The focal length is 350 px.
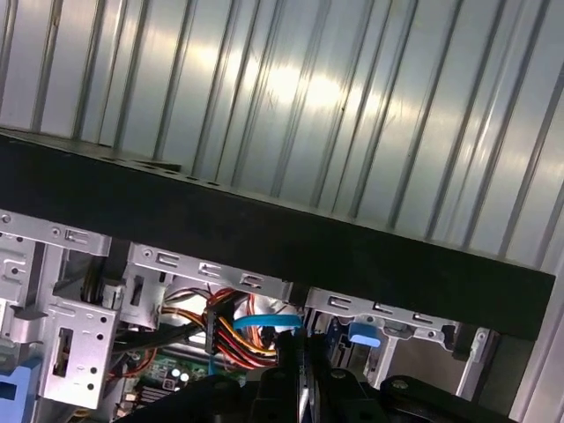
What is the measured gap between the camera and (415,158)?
0.343 m

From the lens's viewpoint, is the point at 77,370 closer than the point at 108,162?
No

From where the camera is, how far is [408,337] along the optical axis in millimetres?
198

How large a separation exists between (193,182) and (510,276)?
16.8 centimetres

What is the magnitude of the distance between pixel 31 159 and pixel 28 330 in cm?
9.1

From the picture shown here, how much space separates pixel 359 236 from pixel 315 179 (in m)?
0.177

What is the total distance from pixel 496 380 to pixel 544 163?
260 millimetres

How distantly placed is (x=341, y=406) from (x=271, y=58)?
1.019 ft

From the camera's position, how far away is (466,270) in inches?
6.93

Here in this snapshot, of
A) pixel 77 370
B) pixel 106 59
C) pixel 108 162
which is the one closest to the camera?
pixel 108 162

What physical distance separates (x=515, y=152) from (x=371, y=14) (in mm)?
195

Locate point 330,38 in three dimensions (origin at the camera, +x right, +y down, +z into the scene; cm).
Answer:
(4.6, -16.7, 32.7)

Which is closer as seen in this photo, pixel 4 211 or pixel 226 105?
pixel 4 211

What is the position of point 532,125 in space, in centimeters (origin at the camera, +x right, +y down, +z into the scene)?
(24.8, -8.9, 34.0)

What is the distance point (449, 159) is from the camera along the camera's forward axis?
0.344m

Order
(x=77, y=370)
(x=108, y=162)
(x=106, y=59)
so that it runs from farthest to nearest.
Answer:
(x=106, y=59) > (x=77, y=370) > (x=108, y=162)

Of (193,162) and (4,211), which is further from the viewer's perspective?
(193,162)

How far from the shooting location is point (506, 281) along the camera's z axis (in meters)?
0.177

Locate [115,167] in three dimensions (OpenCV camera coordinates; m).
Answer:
(-0.081, -0.023, 0.168)

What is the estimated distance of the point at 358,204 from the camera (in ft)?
1.141

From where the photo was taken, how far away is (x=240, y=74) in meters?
0.330

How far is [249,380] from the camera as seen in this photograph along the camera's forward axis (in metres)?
0.111

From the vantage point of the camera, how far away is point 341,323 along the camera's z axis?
0.661 ft
